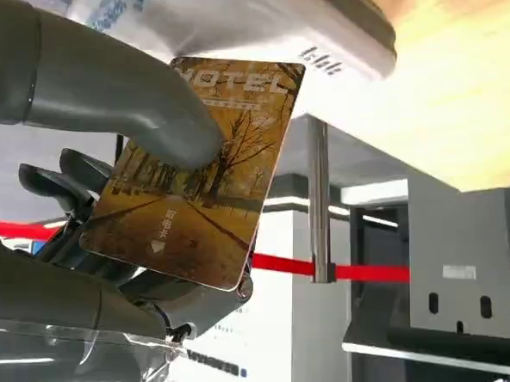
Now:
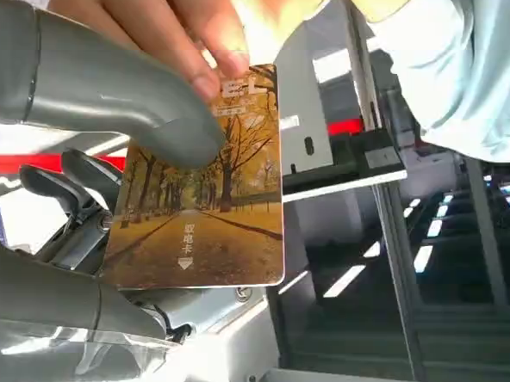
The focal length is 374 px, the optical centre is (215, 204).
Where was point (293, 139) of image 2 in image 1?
[465, 293]
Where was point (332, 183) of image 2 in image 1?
out of view
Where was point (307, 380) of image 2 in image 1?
out of view
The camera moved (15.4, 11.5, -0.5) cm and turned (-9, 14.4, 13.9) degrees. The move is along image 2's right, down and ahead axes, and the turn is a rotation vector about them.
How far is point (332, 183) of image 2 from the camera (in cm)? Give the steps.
Same point in image 1: out of view, so can't triangulate
Depth: about 91.8 cm
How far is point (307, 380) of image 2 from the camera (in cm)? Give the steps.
Same point in image 1: out of view, so can't triangulate
Depth: about 327.6 cm
